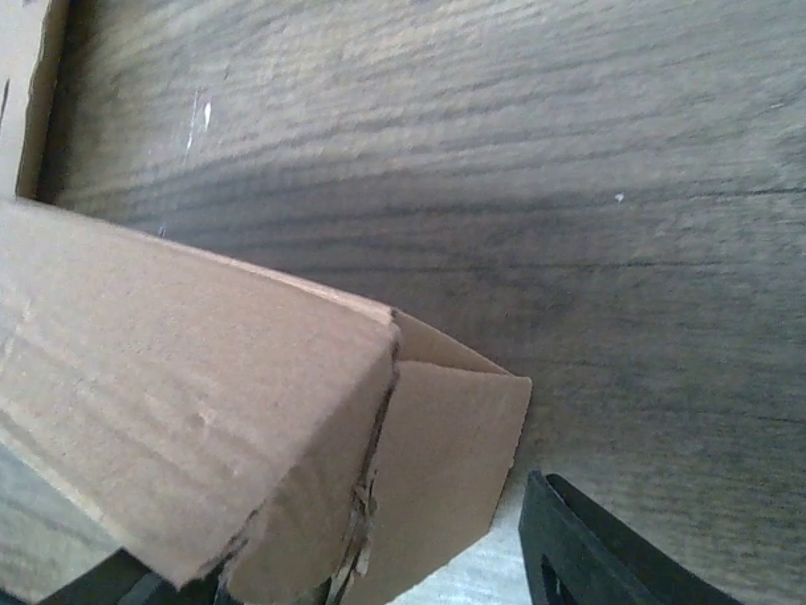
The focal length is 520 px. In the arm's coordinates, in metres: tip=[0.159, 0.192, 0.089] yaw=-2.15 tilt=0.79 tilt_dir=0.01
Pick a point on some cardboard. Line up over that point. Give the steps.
Cardboard: at (263, 425)
Where the gripper would land: (387, 505)
Gap right in the picture ≈ -0.003 m
Gap up in the picture ≈ 0.014 m
Picture right, in the arm's axes = (cos(yaw), sin(yaw)) = (cos(-2.15), sin(-2.15)) = (-0.547, -0.837)
Picture up, in the arm's axes = (-sin(yaw), cos(yaw)) = (0.837, -0.547)
Move = gap right · picture right + gap up · picture up = -0.003 · (-0.547, -0.837) + 0.014 · (0.837, -0.547) = (0.013, -0.005) m
Goal = tip + move = (0.159, 0.192) + (0.013, -0.005) = (0.172, 0.187) m
Distance to move = √(0.013² + (-0.005)²) = 0.014 m
Already lined up (within 0.02 m)? 0.014 < 0.02, so yes
